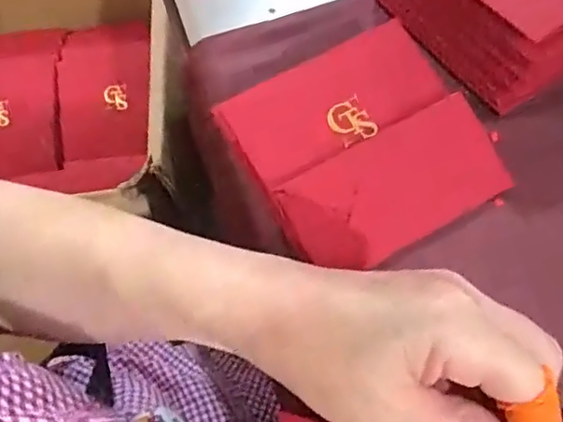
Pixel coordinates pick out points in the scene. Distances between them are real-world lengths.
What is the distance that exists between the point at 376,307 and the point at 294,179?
0.171 metres

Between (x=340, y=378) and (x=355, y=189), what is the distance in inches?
7.26

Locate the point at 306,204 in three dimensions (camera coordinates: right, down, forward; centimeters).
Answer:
(1.6, -0.4, 37.0)

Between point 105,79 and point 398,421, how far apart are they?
0.659 metres

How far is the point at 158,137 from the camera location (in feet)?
1.803

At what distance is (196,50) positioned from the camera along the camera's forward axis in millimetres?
455

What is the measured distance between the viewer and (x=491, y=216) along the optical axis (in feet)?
1.234

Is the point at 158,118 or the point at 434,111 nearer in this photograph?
the point at 434,111

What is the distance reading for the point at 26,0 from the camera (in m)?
0.793

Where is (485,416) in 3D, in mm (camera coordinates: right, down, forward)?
(75, 75, 217)

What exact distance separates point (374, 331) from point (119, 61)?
25.22 inches

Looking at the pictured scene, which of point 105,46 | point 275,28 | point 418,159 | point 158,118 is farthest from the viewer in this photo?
point 105,46

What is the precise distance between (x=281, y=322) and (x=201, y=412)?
0.316 meters

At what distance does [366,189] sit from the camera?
373 mm

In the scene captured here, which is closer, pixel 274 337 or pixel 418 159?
pixel 274 337

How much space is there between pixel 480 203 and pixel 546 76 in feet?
0.310

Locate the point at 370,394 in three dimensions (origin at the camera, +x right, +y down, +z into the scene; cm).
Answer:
(3.1, 6.3, 20.5)

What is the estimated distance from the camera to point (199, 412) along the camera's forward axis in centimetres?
49.9

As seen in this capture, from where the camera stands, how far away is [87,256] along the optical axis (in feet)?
0.911

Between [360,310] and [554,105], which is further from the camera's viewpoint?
[554,105]

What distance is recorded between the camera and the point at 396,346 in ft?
0.667

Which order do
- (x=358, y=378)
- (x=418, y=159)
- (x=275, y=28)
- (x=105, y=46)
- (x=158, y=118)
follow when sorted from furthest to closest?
(x=105, y=46)
(x=158, y=118)
(x=275, y=28)
(x=418, y=159)
(x=358, y=378)

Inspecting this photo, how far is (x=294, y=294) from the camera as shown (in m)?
0.223
